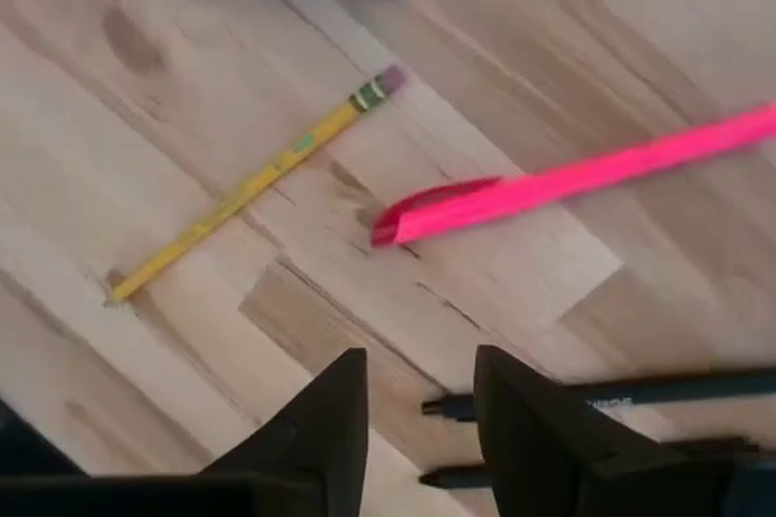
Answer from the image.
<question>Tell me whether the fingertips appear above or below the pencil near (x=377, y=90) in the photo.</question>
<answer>Below</answer>
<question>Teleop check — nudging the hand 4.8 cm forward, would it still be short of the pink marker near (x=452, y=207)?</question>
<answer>Yes</answer>
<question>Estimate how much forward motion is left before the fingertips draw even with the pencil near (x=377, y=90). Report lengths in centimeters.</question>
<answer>9.8 cm</answer>
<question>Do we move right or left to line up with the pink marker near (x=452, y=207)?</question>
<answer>Right</answer>
